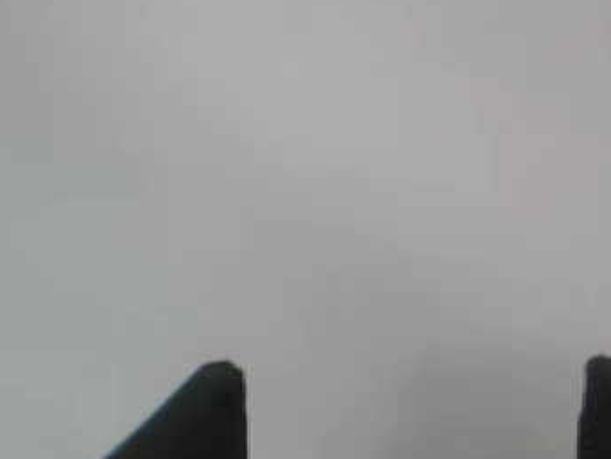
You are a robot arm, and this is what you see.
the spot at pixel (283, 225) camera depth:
35.5 centimeters
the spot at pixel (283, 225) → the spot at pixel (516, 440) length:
12.9 centimeters
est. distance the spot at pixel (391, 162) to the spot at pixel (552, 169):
6.5 centimeters
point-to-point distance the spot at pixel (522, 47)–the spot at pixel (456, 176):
5.8 centimeters
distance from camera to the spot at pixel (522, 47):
34.2 centimeters
